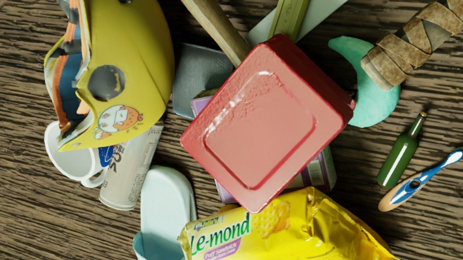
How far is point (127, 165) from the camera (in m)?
0.803
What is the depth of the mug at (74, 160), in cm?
86.3
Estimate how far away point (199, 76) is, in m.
0.747
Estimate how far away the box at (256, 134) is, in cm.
64.4
